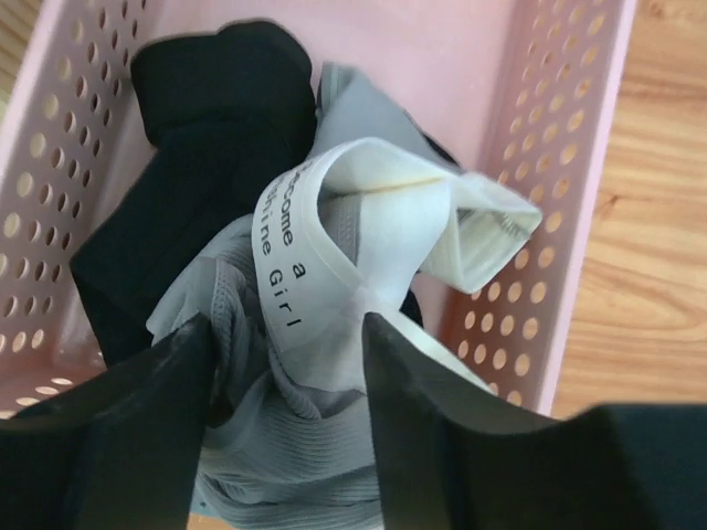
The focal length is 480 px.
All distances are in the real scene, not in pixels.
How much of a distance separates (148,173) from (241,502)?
119 millimetres

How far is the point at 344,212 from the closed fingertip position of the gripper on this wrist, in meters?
0.039

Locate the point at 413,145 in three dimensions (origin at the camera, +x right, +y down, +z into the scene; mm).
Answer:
(26, -52, 210)

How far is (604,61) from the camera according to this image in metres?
0.199

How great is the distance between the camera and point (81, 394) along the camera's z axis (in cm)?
8.0

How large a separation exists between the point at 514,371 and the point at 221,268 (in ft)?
0.408

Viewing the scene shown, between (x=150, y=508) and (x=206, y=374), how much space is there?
0.118ft

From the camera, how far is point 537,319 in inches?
7.60

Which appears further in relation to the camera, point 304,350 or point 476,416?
point 304,350

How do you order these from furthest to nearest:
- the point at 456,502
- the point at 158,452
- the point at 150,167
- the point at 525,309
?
the point at 525,309 > the point at 150,167 > the point at 158,452 > the point at 456,502

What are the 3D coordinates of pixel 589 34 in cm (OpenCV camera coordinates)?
(10.1, -9.9, 21.3)

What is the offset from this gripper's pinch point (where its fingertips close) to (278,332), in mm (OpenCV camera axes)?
(-2, 1, -13)

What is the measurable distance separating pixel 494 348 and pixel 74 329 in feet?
0.634

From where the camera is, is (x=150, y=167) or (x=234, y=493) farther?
(x=150, y=167)

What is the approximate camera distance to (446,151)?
262 mm

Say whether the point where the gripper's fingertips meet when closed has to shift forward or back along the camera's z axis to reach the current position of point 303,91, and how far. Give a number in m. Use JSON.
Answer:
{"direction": "forward", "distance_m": 0.046}

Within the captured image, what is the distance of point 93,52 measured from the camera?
7.10 inches

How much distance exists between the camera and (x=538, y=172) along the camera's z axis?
8.62 inches

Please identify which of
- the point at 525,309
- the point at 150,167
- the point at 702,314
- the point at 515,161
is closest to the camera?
the point at 150,167

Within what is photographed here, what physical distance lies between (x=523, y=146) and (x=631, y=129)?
104 millimetres

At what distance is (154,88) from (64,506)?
0.168 metres

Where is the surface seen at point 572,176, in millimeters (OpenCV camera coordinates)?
(87, -36, 198)

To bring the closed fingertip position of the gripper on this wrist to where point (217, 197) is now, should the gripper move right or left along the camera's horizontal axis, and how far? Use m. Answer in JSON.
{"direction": "left", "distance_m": 0.032}

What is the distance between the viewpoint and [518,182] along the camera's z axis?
23.1 centimetres

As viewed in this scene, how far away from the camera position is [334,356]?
0.462 feet

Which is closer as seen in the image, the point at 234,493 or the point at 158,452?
the point at 158,452

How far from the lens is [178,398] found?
0.089m
